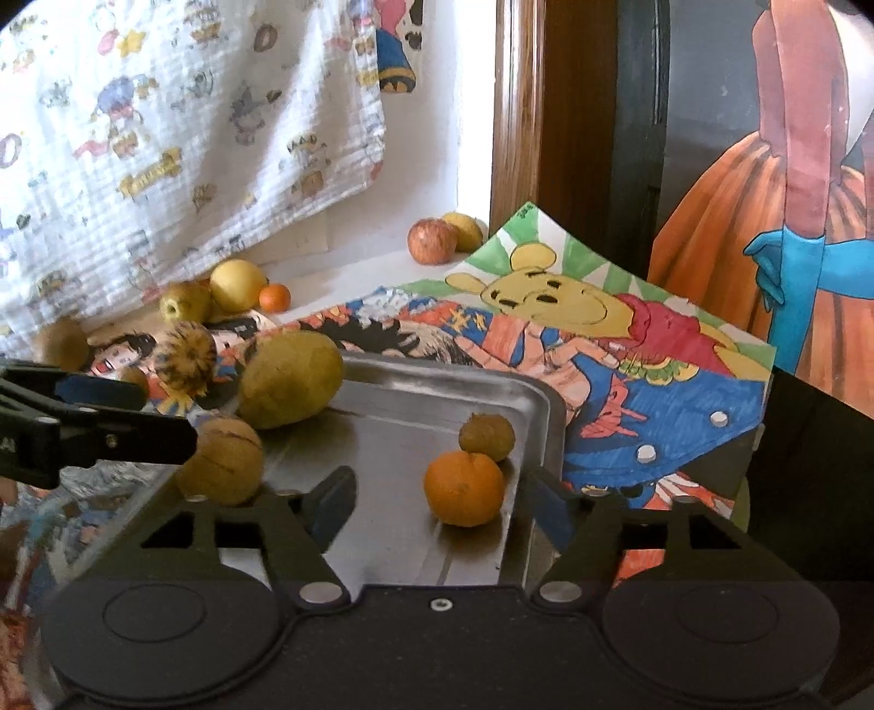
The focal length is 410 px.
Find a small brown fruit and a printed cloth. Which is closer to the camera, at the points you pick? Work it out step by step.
Small brown fruit: at (485, 437), depth ≈ 20.5 cm
Printed cloth: at (163, 136), depth ≈ 26.8 cm
Compare the depths: 20.5 < 26.8
Closer to the camera: small brown fruit
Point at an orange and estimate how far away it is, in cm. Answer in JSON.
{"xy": [465, 489], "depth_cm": 17.0}
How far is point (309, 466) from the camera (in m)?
0.213
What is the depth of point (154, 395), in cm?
25.6
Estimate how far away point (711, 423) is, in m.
0.199
